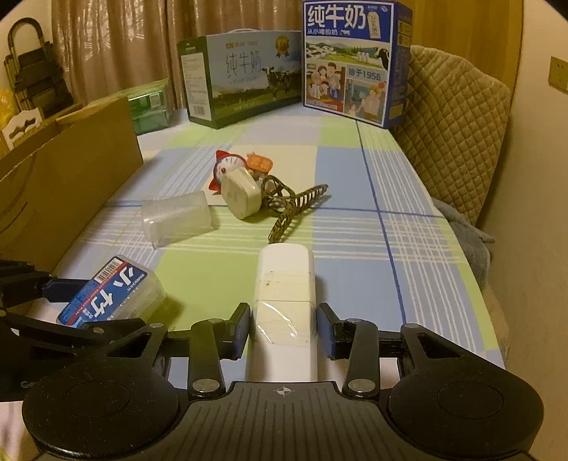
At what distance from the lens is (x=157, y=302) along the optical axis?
0.182 metres

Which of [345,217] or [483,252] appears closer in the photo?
[345,217]

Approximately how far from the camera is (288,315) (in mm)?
142

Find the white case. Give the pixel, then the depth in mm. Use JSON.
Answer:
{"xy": [284, 305], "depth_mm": 146}

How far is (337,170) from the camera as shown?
0.358m

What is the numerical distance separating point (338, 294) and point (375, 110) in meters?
0.435

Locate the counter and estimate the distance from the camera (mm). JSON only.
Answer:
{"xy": [354, 227], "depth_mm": 271}

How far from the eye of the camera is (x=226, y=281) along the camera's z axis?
0.735 ft

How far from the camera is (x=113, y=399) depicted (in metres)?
0.043

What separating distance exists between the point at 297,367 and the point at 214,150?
1.275ft

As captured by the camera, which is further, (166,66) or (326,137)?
(166,66)

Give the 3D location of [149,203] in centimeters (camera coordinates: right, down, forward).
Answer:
(-14.7, -4.7, 26.3)

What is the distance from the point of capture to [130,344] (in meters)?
0.073

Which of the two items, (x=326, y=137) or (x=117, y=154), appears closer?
(x=117, y=154)

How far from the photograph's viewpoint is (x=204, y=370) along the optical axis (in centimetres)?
6.4

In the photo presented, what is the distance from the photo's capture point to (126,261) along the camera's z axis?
0.599ft

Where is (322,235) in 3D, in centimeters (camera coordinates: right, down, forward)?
(3.8, -1.0, 26.3)

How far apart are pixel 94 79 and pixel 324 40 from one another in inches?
66.46

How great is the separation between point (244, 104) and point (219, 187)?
30.3 cm
